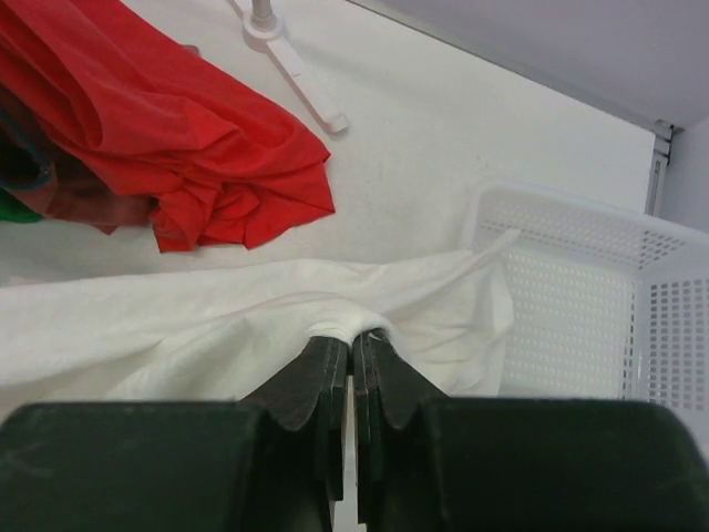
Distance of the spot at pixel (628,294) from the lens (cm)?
61.8 cm
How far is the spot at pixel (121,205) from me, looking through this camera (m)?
0.468 m
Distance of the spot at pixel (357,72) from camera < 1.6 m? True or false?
true
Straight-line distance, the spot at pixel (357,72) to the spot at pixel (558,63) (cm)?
32.2 cm
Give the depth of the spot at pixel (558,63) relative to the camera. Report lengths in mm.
676 mm
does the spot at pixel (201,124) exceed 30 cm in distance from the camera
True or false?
true
